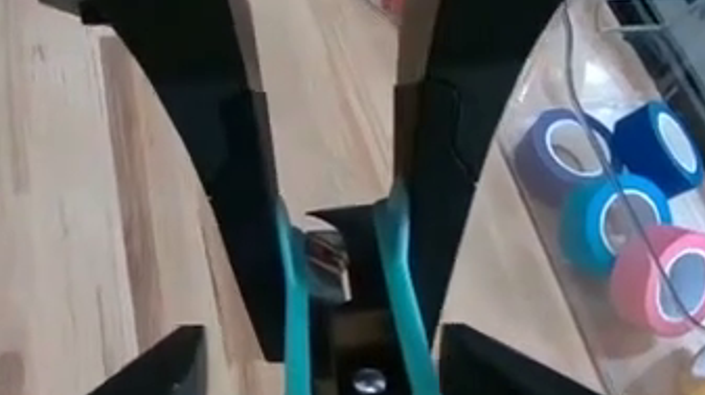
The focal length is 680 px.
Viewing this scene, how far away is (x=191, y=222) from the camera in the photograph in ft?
1.27

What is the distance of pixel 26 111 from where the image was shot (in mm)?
395

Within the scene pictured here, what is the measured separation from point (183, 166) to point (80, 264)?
0.09 m

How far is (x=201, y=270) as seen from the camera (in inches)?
14.74

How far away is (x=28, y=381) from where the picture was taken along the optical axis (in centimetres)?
31.7

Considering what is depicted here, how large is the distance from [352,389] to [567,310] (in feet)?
1.14

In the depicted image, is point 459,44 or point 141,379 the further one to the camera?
point 459,44

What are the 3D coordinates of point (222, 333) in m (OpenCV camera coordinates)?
(-0.070, 0.073, 0.359)

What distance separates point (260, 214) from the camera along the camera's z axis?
0.12 m

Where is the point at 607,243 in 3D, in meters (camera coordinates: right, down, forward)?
(0.145, 0.027, 0.414)

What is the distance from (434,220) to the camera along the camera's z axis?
0.13 meters

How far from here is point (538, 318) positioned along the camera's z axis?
419 mm

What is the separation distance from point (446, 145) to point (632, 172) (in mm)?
375

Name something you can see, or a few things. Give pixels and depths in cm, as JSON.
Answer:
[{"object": "tape rolls", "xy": [639, 218], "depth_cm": 42.0}]

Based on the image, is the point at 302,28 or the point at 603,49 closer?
the point at 302,28

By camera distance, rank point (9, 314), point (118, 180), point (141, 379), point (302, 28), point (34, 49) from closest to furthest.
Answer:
point (141, 379) < point (9, 314) < point (118, 180) < point (34, 49) < point (302, 28)

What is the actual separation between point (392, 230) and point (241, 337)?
25.1 centimetres

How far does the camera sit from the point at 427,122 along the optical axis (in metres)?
0.12
